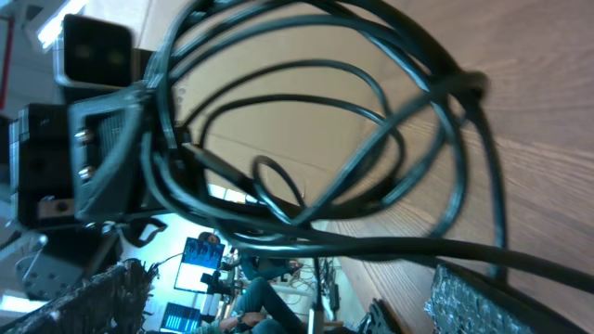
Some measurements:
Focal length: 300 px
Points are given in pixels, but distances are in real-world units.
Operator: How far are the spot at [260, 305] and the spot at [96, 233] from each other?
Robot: approximately 77.6 inches
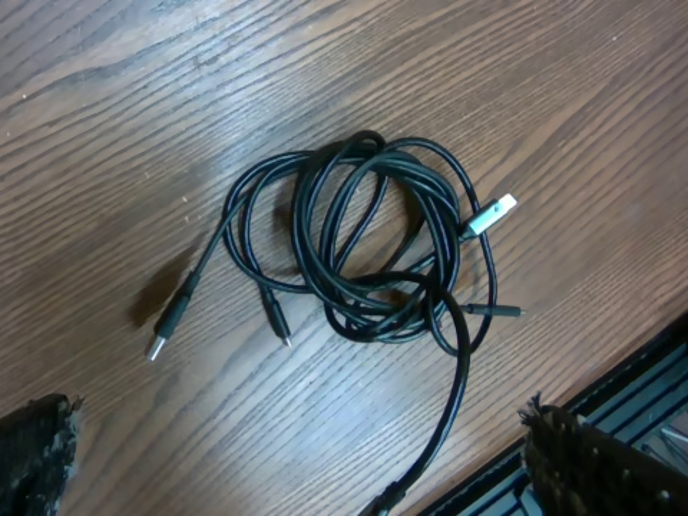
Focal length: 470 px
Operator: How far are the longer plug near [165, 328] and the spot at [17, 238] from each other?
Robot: approximately 3.4 inches
